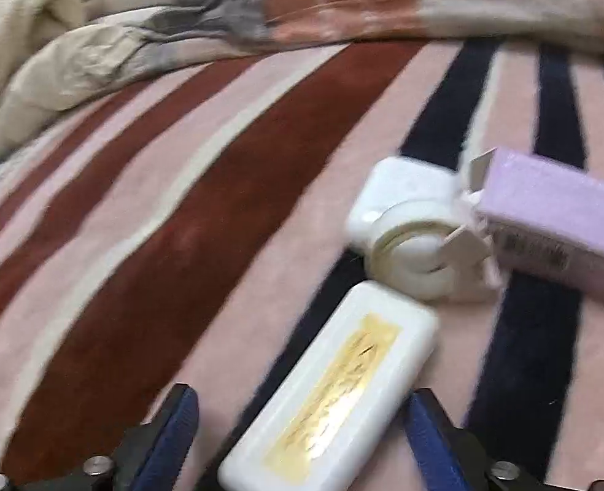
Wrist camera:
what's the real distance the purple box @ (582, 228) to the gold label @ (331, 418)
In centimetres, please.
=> 10.7 cm
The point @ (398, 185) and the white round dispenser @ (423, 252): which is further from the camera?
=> the point @ (398, 185)
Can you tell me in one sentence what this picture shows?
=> A few small items, including a white rounded block with a gold label and an open-ended purple box, lie on a striped fabric, with gripper fingers at the bottom edge.
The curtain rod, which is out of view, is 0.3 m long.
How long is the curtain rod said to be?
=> 0.3 m
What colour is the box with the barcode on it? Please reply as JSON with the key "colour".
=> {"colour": "light purple"}
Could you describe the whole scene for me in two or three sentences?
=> A gripper with dark and blue fingers reaches in from the bottom of the view toward a white rounded bar with a gold label. Behind the bar are a round white dispenser-like object, another white item and a light purple box with a barcode. Everything rests on a soft striped cover, with crumpled fabric along the top.
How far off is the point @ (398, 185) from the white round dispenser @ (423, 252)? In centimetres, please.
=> 4.2 cm
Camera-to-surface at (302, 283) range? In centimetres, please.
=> 15.0 cm
